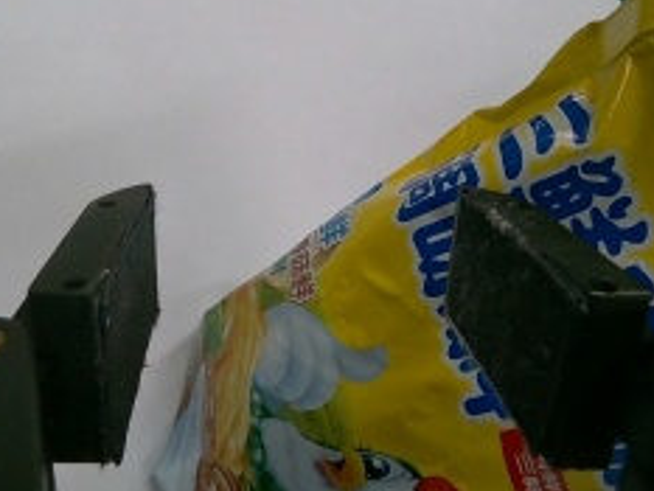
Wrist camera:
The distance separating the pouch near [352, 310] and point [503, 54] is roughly 33.9cm.
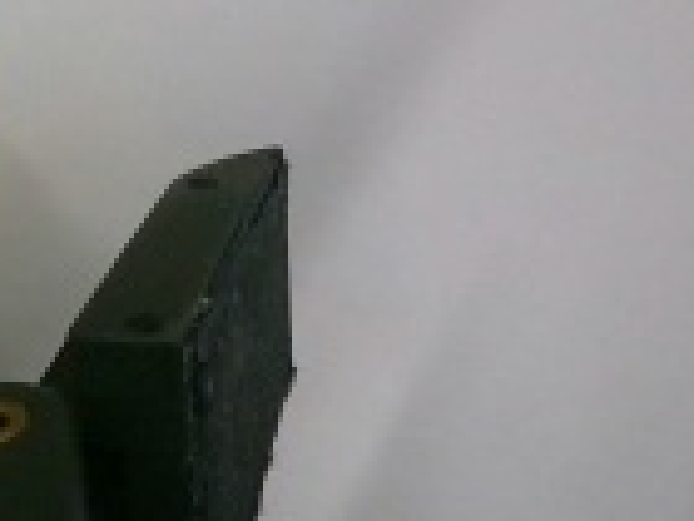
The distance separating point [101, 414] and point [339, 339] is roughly 11.3cm.
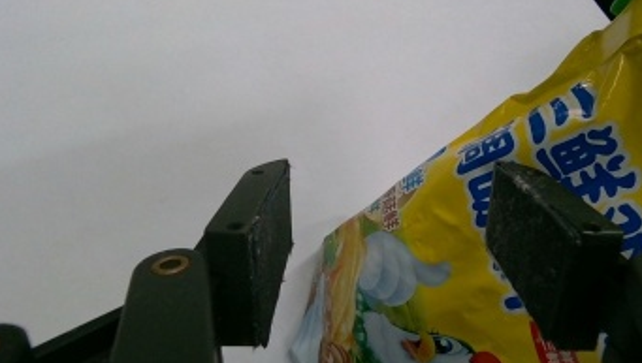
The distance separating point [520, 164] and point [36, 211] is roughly 19.6cm.
